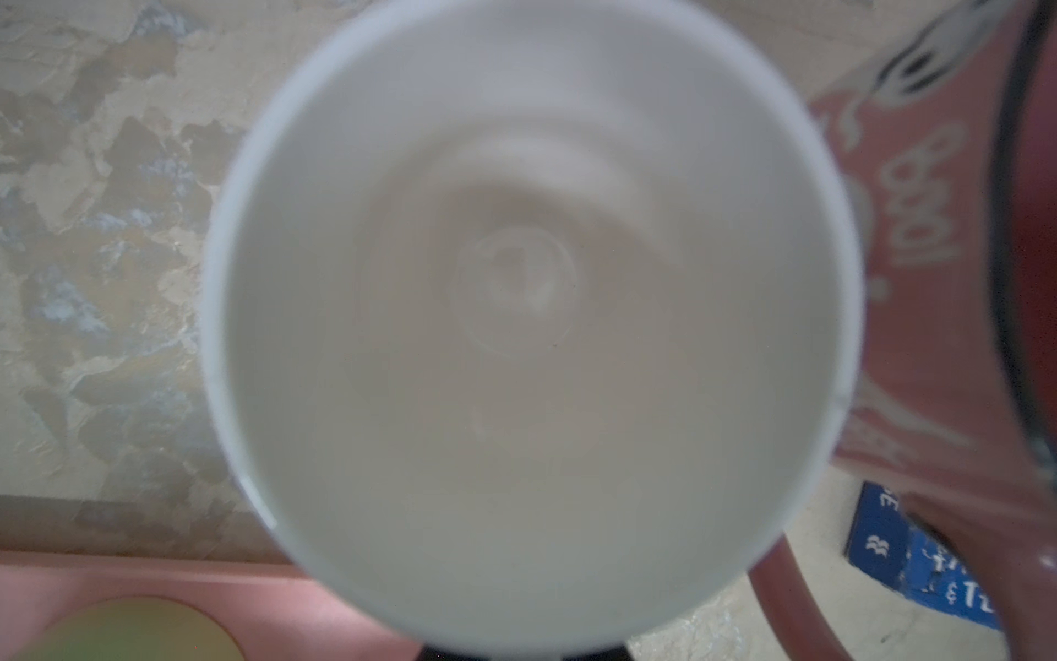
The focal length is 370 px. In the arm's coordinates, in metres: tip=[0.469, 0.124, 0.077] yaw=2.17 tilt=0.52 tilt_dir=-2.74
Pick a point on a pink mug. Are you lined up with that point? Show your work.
Pink mug: at (937, 122)
Going straight down, the gripper lands at: (503, 465)
Error right in the image ≈ 0.045 m
Error up in the image ≈ 0.071 m
Image right, in the arm's axes = (cos(yaw), sin(yaw)) = (cos(2.17), sin(2.17)) = (-0.564, 0.826)
Image up, in the arm's axes = (-sin(yaw), cos(yaw)) = (-0.826, -0.564)
Move = error right · image right + error up · image up = 0.045 · (-0.564, 0.826) + 0.071 · (-0.826, -0.564) = (-0.084, -0.003) m
Goal = tip + move = (0.469, 0.124) + (-0.084, -0.003) = (0.385, 0.121) m
Distance to move = √((-0.084)² + (-0.003)²) = 0.084 m
Lined up (within 0.02 m)? 0.084 ≥ 0.02, so no
